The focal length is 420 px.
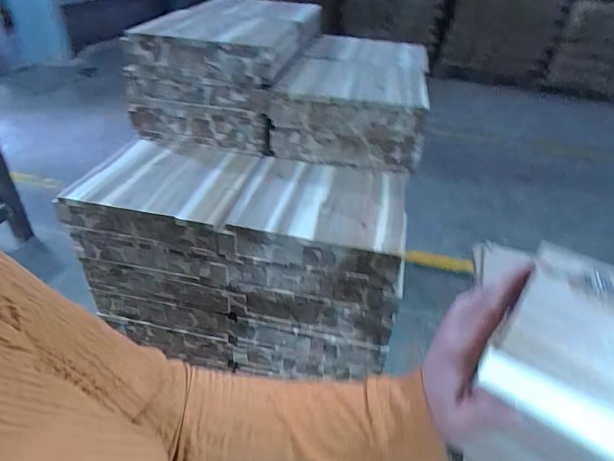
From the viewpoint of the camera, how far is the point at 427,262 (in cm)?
218.8

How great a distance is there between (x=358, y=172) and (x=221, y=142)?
0.403 metres

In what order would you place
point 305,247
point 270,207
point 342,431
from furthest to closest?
1. point 270,207
2. point 305,247
3. point 342,431

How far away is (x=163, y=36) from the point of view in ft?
3.269

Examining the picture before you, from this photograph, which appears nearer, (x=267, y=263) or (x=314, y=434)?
(x=314, y=434)

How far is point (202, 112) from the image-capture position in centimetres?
113.4

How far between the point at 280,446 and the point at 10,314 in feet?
0.706

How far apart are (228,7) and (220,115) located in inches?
12.75

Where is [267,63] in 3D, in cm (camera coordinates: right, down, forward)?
(-9.6, -40.5, 100.7)

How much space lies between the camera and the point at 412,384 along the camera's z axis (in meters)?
0.329

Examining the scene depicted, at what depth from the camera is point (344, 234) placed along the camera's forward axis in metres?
0.959

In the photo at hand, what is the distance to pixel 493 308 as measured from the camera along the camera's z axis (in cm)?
28.5

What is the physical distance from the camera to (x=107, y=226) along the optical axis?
972 mm

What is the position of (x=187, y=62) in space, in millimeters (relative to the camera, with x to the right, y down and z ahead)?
(-305, -427, 1050)

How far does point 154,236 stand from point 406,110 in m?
0.687

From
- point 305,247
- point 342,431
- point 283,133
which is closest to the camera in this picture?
point 342,431

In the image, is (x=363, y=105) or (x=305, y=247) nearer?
(x=305, y=247)

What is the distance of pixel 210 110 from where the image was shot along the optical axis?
3.711 feet

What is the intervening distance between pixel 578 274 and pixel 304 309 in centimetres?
82.3

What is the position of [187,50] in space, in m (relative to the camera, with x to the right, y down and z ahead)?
(-0.296, -0.446, 1.024)

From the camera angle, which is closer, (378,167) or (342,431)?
(342,431)

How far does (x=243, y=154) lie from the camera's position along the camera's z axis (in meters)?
1.193

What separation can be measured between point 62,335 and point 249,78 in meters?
0.908
